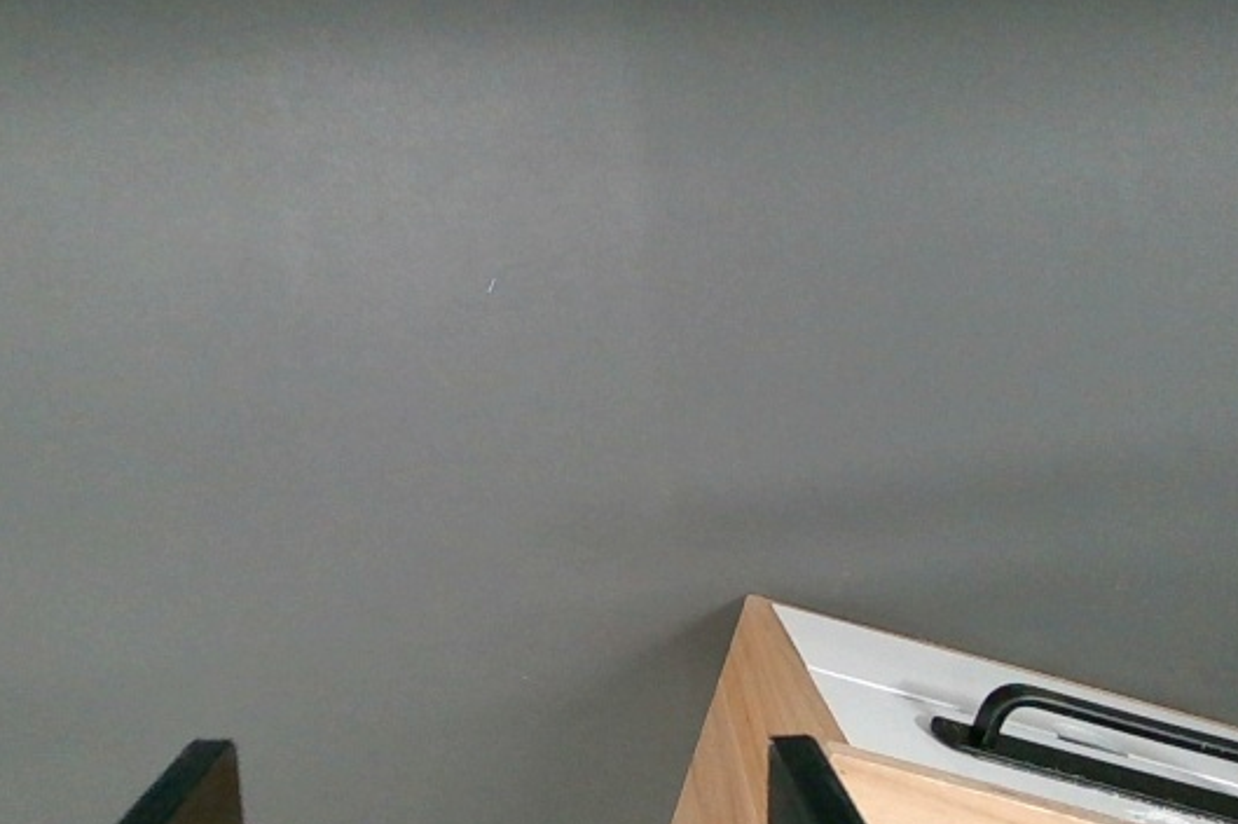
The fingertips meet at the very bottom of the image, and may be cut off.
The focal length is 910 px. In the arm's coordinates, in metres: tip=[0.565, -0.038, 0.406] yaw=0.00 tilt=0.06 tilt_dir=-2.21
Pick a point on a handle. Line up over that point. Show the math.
Handle: at (1016, 696)
Going straight down, the gripper lands at: (573, 461)
Error right in the picture: about 0.212 m
Error up in the picture: about -0.093 m
Picture right, in the arm's axes = (cos(yaw), sin(yaw)) = (cos(0.00), sin(0.00)) = (1.000, 0.000)
Picture up, in the arm's axes = (-sin(yaw), cos(yaw)) = (0.000, 1.000)
Move = error right * picture right + error up * picture up = 0.212 * (1.000, 0.000) + (-0.093) * (0.000, 1.000) = (0.212, -0.093) m
New position = tip + move = (0.565, -0.038) + (0.212, -0.093) = (0.777, -0.131) m
Distance to move = sqrt(0.212^2 + (-0.093)^2) = 0.232 m
Lined up already (within 0.02 m)? 0.232 >= 0.02, so no
